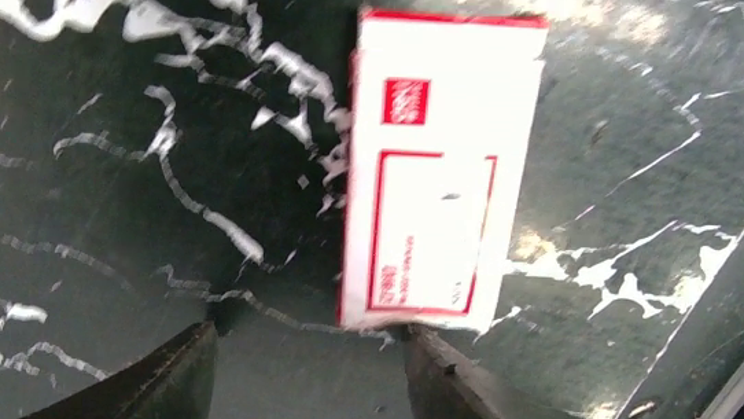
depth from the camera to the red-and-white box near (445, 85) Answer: 4.5 inches
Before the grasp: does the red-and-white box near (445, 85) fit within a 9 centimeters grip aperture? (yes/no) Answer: Yes
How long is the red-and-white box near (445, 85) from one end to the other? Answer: 2.9 inches
